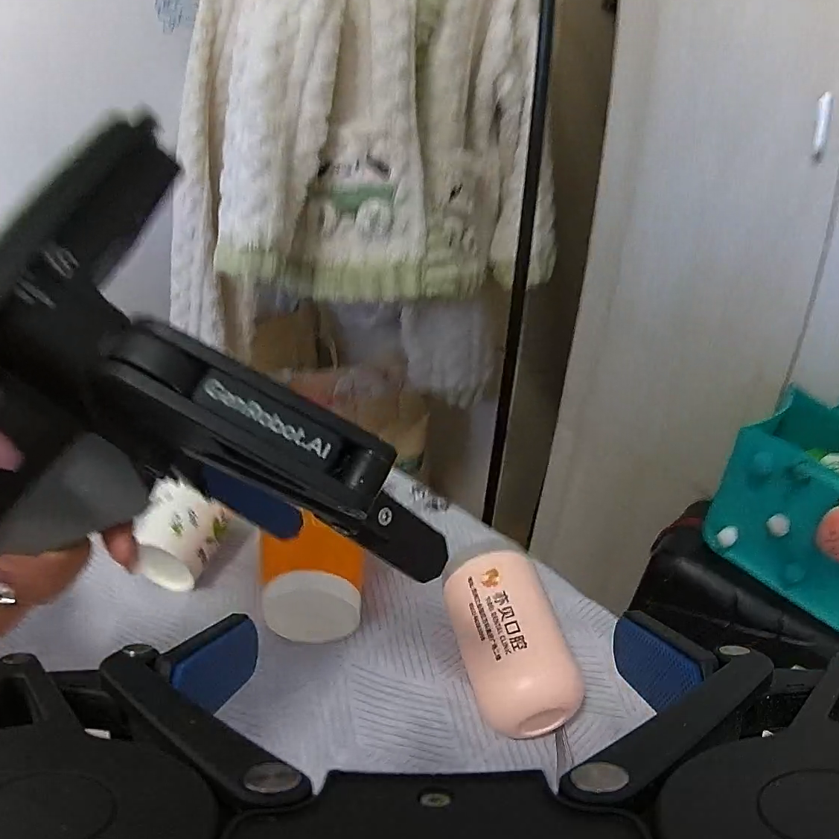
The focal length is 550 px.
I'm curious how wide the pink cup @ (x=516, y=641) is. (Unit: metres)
0.058 m.
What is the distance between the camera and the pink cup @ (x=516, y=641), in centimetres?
28.6 cm.
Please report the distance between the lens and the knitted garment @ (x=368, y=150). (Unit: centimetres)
58.5 cm.
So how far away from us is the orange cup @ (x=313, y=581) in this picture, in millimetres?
308 mm.
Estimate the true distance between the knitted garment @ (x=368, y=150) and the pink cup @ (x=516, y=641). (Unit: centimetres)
60.0 cm.
